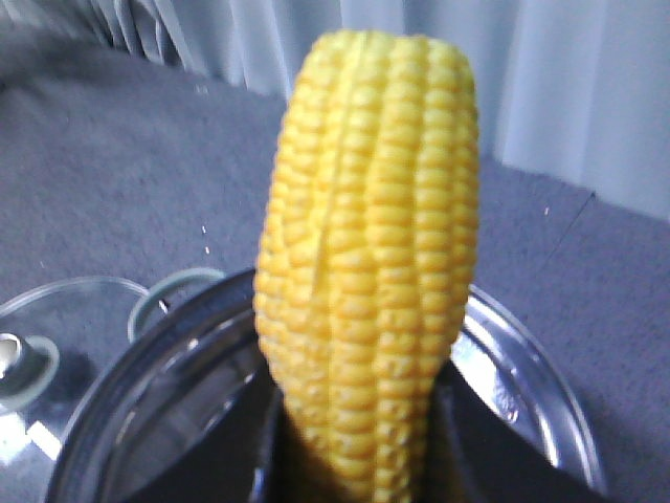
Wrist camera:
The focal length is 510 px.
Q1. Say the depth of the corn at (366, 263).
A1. It's roughly 78 mm from the lens.

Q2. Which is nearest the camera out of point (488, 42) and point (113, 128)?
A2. Point (488, 42) is closer.

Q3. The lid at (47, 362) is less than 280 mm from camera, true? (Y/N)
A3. N.

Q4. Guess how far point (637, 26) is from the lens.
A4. Depth: 365 mm.

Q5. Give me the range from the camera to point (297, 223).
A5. Around 82 mm.

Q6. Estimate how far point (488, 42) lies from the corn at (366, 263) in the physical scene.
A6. I'd say 434 mm.

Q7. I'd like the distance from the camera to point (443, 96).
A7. Somewhere near 84 mm.

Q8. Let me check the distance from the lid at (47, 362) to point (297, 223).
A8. Straight line: 463 mm.

